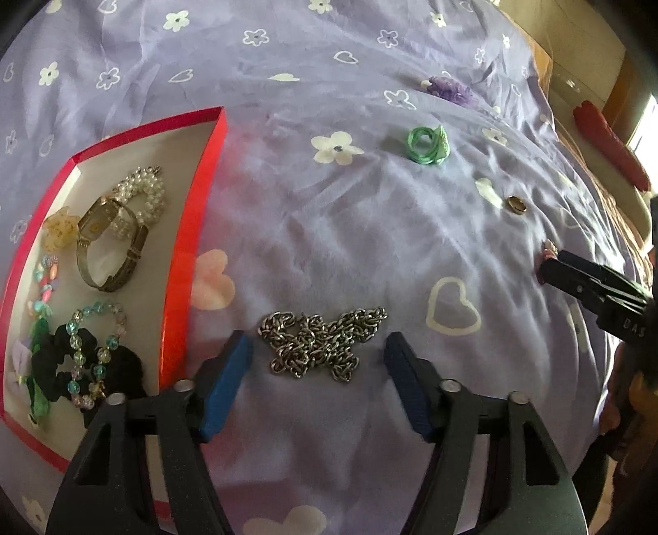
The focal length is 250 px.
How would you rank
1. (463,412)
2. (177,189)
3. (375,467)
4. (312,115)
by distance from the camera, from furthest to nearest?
(312,115), (177,189), (375,467), (463,412)

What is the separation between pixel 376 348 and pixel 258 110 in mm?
234

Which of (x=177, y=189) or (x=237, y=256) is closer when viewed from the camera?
(x=237, y=256)

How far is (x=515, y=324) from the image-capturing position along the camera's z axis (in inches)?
4.85

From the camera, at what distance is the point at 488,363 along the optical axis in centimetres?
11.0

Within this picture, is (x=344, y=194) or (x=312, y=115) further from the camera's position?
(x=312, y=115)

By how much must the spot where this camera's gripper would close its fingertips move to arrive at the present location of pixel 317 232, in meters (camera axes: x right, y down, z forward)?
(0.000, -0.058, 0.021)

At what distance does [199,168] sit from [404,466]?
197 mm

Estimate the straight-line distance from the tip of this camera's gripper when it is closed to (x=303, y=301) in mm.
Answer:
20

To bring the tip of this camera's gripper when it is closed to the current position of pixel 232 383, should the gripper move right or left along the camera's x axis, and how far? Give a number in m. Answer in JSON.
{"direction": "left", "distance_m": 0.032}

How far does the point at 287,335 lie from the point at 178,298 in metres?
0.057

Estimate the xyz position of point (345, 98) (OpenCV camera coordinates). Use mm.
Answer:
(30, -185, 227)

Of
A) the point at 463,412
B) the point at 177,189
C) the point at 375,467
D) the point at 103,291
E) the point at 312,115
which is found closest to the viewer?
the point at 463,412

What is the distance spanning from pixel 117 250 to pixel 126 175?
0.088m

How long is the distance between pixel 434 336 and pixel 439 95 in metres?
0.353

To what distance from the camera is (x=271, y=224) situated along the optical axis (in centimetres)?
15.4

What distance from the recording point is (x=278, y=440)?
0.093 m

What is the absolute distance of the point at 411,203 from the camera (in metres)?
0.167

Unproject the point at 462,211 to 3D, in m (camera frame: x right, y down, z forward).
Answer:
(0.114, -0.047, 0.172)

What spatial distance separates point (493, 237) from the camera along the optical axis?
6.47 inches

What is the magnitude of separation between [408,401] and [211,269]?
11.9cm

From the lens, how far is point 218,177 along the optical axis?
0.172m

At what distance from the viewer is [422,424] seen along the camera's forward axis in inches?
2.50

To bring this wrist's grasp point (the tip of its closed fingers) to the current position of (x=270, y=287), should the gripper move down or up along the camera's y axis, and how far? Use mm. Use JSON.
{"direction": "up", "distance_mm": 26}

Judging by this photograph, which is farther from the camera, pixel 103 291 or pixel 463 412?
pixel 103 291

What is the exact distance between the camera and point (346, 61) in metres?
0.287

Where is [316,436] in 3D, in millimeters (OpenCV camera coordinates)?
(0, 73, 95)
